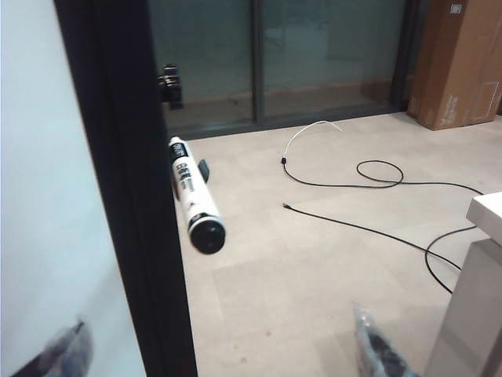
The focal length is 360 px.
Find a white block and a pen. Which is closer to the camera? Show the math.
White block: pixel (474, 298), depth ≈ 35.7 cm
Pen: pixel (192, 196), depth ≈ 16.5 cm
Compare the depths: 16.5 < 35.7
Closer: pen
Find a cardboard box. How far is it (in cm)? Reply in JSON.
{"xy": [459, 63], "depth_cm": 213.6}
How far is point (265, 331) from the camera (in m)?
1.065
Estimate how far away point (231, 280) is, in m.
1.246
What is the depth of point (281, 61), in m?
2.209
